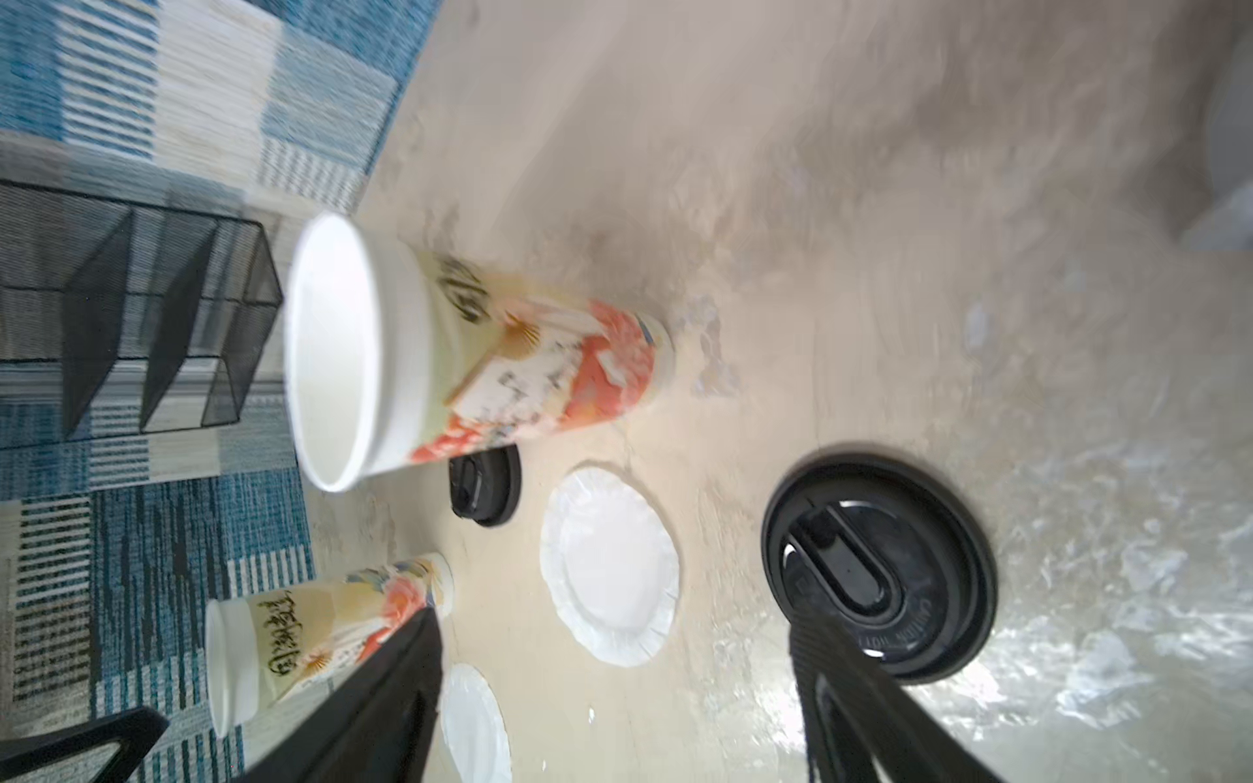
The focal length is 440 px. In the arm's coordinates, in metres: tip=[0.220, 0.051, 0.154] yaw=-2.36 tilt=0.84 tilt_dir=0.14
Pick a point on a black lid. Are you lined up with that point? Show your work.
Black lid: at (879, 566)
Spot straight below the gripper: (821, 514)
Offset right in the image ~ 0.022 m
Offset up in the image ~ -0.016 m
Image right, in the arm's axes = (cos(yaw), sin(yaw)) = (cos(-2.36), sin(-2.36)) = (-0.710, -0.704)
Image up, in the arm's axes = (-sin(yaw), cos(yaw)) = (0.704, -0.710)
Move = offset right * image right + offset up * image up = 0.022 * (-0.710, -0.704) + (-0.016) * (0.704, -0.710) = (-0.027, -0.004) m
Target = tip + move = (0.220, 0.051) + (-0.027, -0.004) = (0.193, 0.047) m
Distance to move = sqrt((-0.027)**2 + (-0.004)**2) = 0.027 m
Lined up (within 0.02 m)? 0.027 >= 0.02, so no
